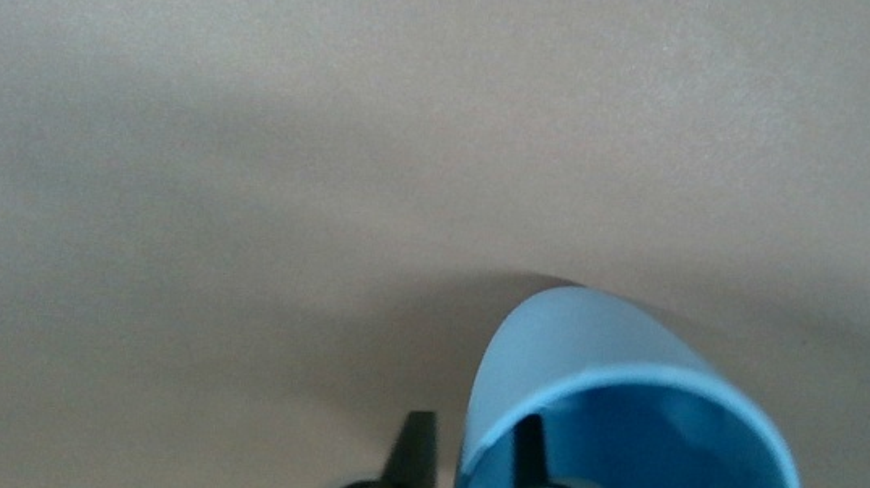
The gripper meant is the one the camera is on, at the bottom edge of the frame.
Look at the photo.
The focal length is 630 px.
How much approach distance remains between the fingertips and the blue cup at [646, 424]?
5.3 centimeters

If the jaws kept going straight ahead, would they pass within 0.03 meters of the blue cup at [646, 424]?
no

